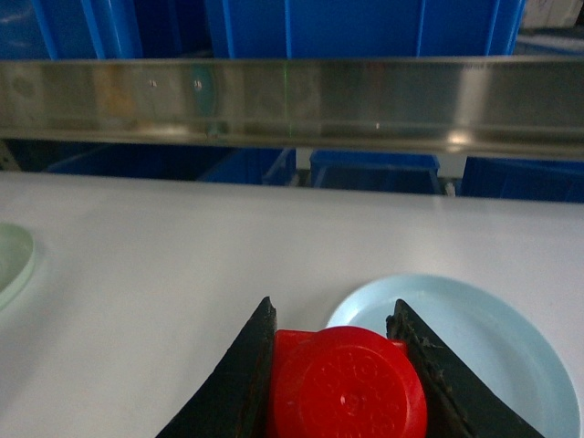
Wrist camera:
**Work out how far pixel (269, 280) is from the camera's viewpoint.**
About 38 cm.

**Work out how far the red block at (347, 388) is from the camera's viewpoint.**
About 7 cm.

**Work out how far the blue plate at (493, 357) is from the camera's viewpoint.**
About 29 cm.

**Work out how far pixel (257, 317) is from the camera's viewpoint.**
About 8 cm.

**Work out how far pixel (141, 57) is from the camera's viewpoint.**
About 44 cm.

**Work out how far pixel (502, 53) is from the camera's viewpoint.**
About 36 cm.

